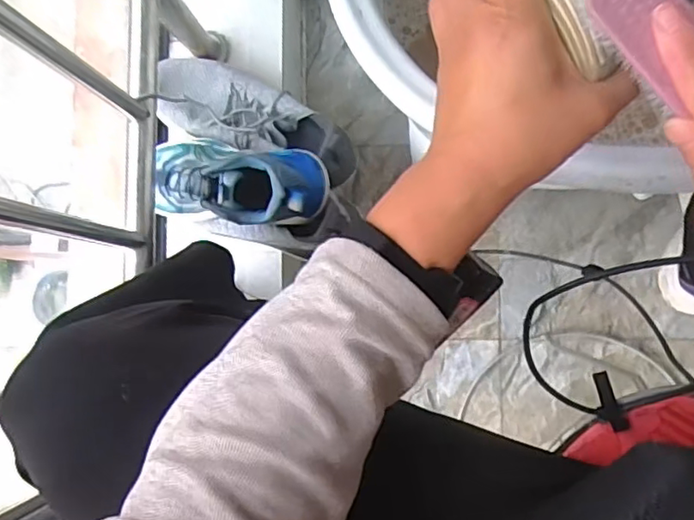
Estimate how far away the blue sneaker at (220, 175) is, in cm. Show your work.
Edges: (155, 174), (329, 194)
Actual span across the view: about 20.6 cm
Span in the image = sqrt((329 - 155)^2 + (194 - 174)^2) = 175 px
Focal length: about 610 px
Depth = focal length * actual span / span in the image = 610 * 20.6 / 175 = 71.8 cm
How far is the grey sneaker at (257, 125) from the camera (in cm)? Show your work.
Edges: (157, 83), (355, 154)
Actual span across the view: about 27.8 cm
Span in the image = sqrt((355 - 157)^2 + (154 - 83)^2) = 210 px
Depth = focal length * actual span / span in the image = 610 * 27.8 / 210 = 80.8 cm
